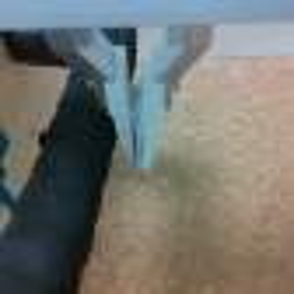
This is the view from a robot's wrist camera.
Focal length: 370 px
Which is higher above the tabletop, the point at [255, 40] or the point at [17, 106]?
the point at [17, 106]
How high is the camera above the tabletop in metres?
0.267 m
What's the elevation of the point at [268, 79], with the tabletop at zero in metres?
0.000 m
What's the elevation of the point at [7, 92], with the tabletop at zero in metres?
0.100 m
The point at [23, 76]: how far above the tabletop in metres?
0.095 m
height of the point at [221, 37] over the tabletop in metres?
0.021 m
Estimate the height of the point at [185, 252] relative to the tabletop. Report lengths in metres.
0.000 m
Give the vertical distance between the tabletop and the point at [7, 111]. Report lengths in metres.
0.091 m
